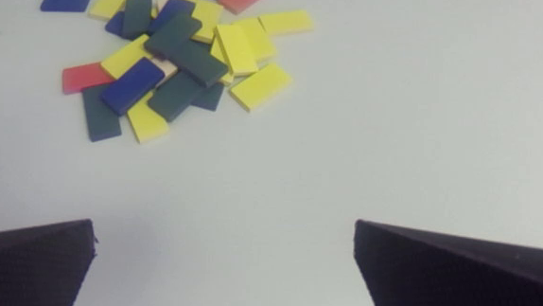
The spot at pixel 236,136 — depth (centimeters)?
Roughly 28.1 centimeters
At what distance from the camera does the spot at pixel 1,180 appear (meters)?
Roughly 0.240 meters
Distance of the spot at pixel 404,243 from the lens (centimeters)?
Roughly 9.0 centimeters
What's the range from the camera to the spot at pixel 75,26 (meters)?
Roughly 0.312 meters
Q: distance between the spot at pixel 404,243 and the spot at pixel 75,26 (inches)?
Roughly 12.3 inches
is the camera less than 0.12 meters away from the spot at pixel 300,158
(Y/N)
N
